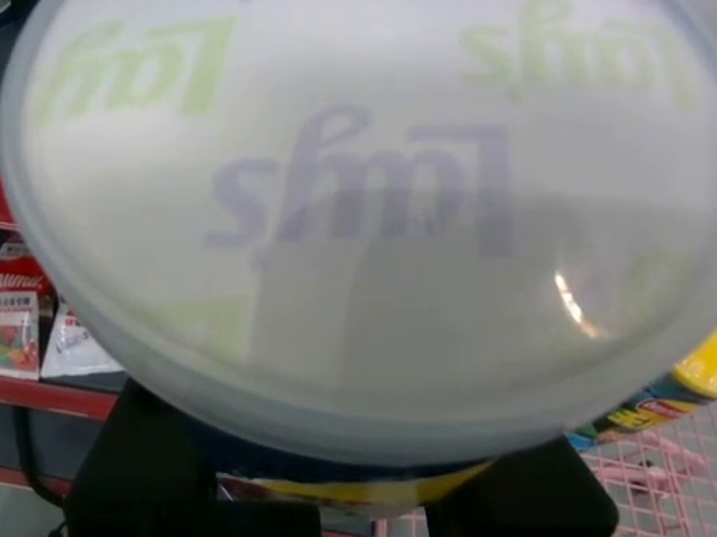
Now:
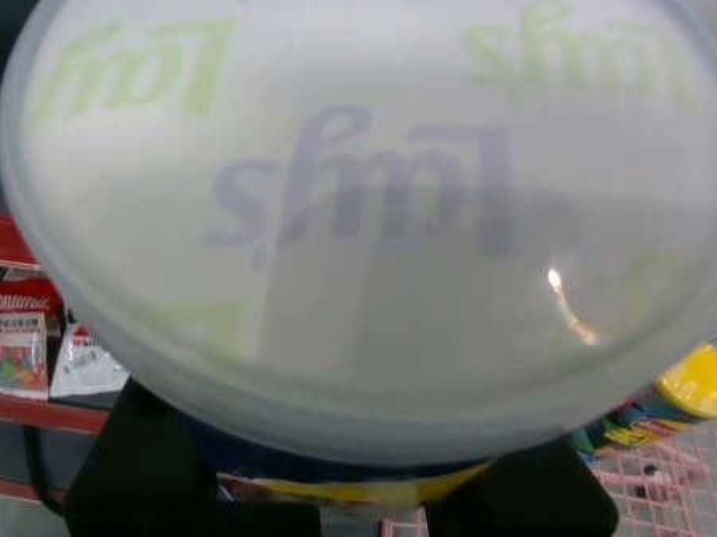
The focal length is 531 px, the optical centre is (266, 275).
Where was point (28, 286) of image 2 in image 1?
[20, 266]
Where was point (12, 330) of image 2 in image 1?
[3, 308]
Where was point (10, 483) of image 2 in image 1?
[0, 469]
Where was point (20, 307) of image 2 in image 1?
[11, 286]
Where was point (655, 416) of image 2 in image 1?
[662, 396]
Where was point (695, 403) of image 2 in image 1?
[704, 382]
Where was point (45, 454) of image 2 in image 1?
[36, 440]
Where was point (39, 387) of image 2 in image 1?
[30, 367]
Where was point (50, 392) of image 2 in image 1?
[41, 372]
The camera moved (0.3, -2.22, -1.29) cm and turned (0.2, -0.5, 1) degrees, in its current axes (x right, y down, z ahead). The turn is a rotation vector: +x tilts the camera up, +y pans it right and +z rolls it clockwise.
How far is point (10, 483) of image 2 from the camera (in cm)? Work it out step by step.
Same point in image 1: (0, 469)
Lens distortion: small
Without the rotation = (0, 469) rotated by (-0.2, 0.5, -1) degrees = (9, 475)
Disparity in y = 475 - 483 = -8 px, too small to triangulate
Depth ≈ 107.0 cm
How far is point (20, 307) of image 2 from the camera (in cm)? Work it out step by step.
Same point in image 1: (11, 286)
Lens distortion: small
Without the rotation = (11, 286) rotated by (-0.2, 0.5, -1) degrees = (17, 292)
Disparity in y = 292 - 307 = -15 px
Pixels from centre = 292 - 275 = 17 px
Depth = (focal length · move down - pixels from centre · move ahead) / disparity = (531 · (-2.22) - 17 · (-1.29)) / (-15) = (-1178.82 - (-21.93)) / (-15) = -1156.89 / (-15) = 77.1 cm
